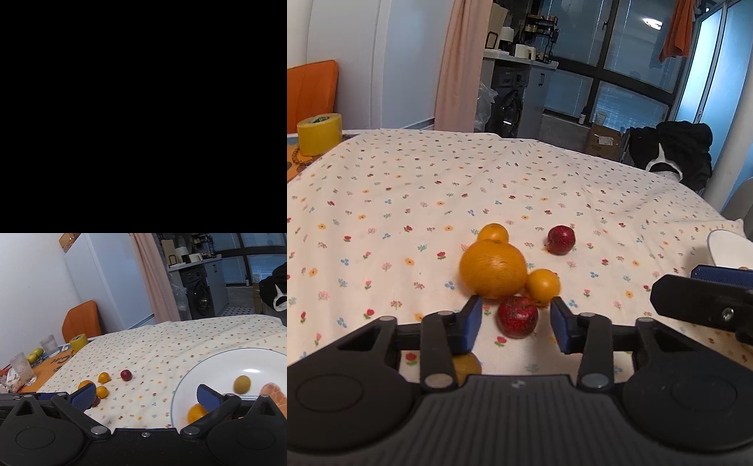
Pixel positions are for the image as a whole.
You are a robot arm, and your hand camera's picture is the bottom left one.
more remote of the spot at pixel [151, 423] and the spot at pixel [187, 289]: The spot at pixel [187, 289].
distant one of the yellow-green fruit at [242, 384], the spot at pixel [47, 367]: The spot at pixel [47, 367].
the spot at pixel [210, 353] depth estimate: 31.6 cm.
